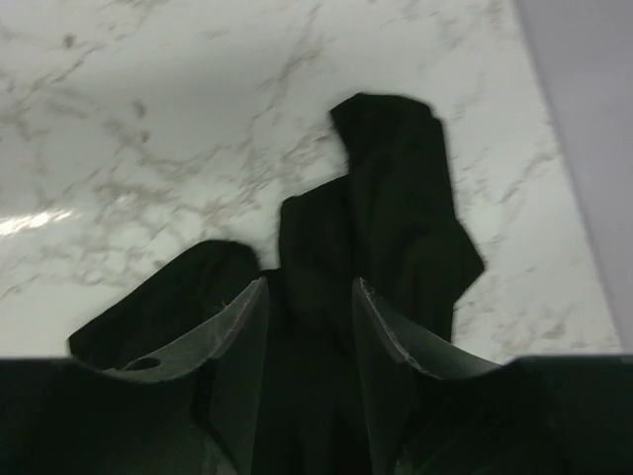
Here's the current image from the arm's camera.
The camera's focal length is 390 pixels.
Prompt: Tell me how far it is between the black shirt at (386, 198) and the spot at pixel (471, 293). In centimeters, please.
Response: 13.3 cm

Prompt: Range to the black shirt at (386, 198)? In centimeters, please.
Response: 31.0 cm

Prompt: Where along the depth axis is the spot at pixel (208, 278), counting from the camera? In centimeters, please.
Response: 26.7 cm

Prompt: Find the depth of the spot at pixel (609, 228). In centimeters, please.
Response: 39.9 cm

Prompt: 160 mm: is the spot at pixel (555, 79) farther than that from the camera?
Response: Yes

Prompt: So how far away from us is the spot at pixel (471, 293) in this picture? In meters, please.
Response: 0.362 m

